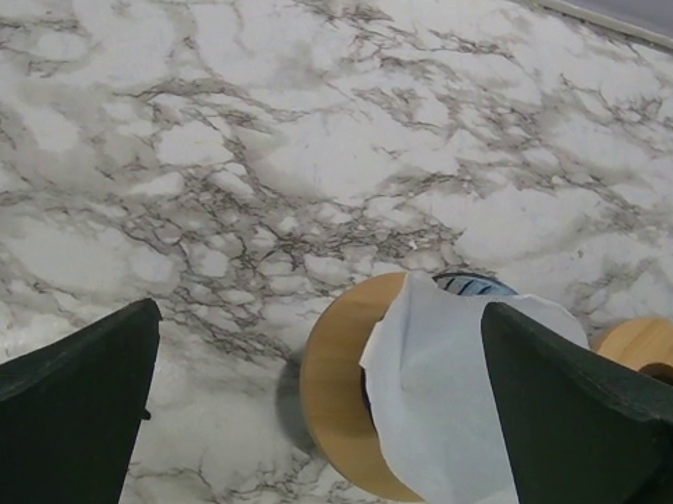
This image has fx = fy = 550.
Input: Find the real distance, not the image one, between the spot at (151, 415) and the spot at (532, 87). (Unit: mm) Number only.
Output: 490
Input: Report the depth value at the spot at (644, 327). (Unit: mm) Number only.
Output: 353
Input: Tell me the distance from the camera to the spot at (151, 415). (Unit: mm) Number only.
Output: 378
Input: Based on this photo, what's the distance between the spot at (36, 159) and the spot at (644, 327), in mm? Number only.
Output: 438
